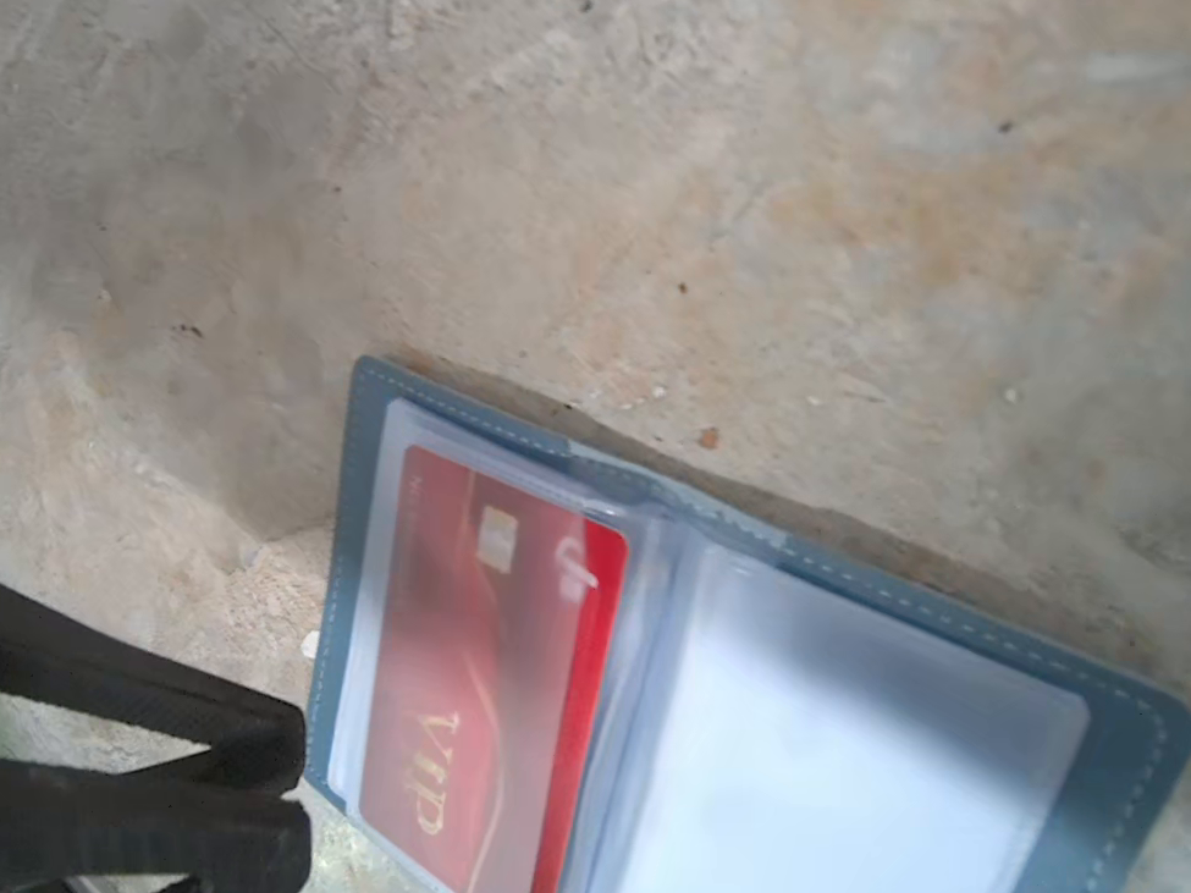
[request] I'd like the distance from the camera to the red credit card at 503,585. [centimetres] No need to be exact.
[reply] 16 centimetres
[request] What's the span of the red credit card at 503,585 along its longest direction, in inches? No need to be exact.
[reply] 3 inches
